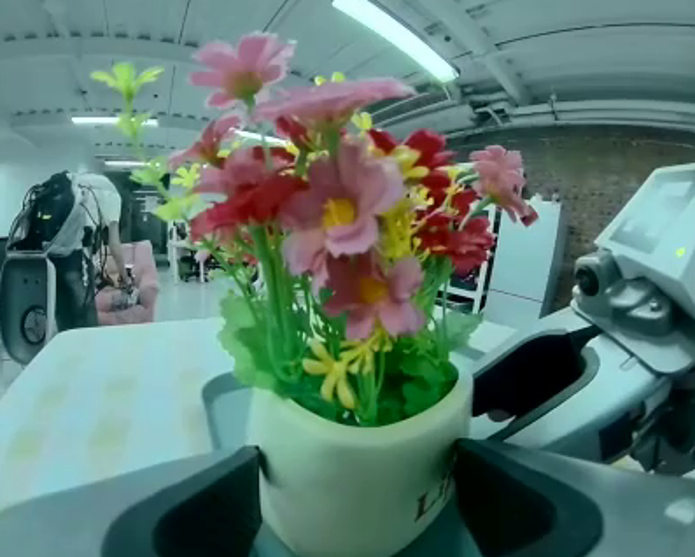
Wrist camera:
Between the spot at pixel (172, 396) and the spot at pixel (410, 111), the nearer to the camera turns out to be the spot at pixel (172, 396).
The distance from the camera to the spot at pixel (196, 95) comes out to 3.07 m.
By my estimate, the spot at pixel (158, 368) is 0.23 m from the camera.
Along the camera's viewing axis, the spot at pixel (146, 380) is 0.20 m out.
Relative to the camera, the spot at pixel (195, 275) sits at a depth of 4.80 m.
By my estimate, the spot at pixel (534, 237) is 1.92 m from the camera.
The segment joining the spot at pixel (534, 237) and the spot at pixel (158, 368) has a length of 2.47 m.
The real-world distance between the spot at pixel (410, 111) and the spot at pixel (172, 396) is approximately 3.42 m.
